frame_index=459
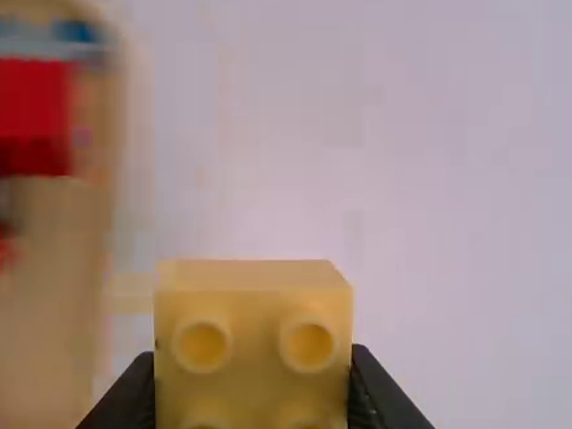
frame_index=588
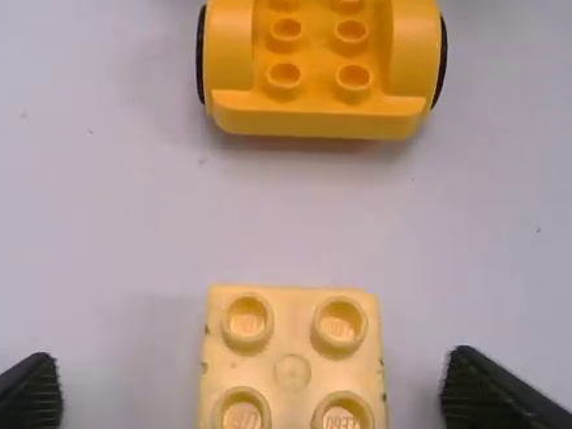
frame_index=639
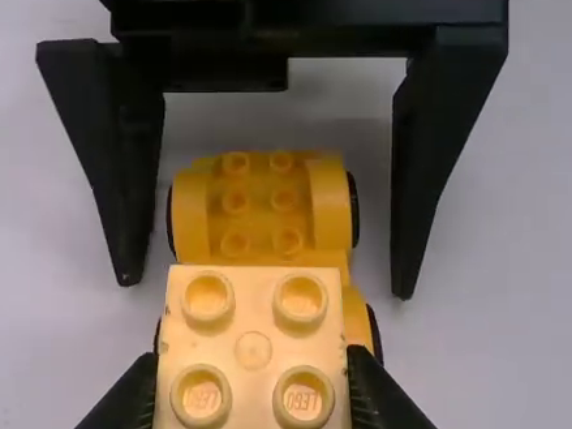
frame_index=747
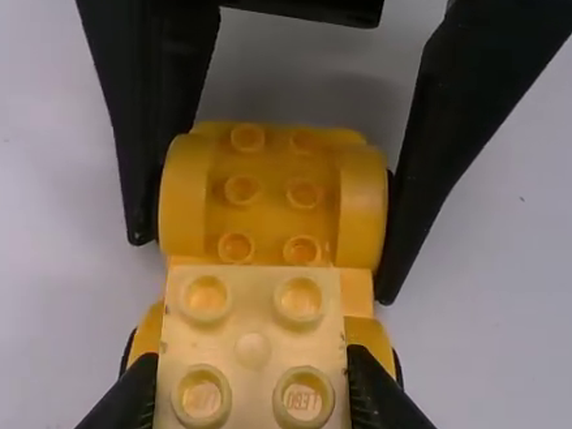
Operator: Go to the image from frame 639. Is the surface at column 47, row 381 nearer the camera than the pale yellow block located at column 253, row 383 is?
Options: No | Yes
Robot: No
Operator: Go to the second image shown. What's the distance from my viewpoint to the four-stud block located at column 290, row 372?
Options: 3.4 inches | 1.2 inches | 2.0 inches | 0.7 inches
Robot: 3.4 inches
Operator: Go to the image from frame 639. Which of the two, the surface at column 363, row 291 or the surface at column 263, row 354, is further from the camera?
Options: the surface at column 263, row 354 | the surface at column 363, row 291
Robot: the surface at column 363, row 291
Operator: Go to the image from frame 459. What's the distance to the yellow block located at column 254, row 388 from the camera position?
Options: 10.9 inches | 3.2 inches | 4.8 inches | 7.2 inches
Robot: 3.2 inches
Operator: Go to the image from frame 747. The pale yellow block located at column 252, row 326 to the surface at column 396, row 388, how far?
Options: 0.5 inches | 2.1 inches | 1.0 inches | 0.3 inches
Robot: 1.0 inches
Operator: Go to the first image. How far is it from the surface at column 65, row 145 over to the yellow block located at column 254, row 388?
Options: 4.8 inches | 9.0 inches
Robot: 4.8 inches
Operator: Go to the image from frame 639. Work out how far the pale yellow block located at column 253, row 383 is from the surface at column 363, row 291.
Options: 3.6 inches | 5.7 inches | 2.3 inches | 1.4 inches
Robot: 3.6 inches
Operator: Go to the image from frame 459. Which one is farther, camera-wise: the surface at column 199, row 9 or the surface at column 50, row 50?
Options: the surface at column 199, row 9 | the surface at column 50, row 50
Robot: the surface at column 199, row 9
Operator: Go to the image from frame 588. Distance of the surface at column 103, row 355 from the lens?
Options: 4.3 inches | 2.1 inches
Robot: 4.3 inches
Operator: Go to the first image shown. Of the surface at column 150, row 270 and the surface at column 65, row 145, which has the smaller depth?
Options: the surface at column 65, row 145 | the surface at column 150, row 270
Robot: the surface at column 65, row 145
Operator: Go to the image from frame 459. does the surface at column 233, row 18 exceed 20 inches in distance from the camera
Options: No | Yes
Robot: No
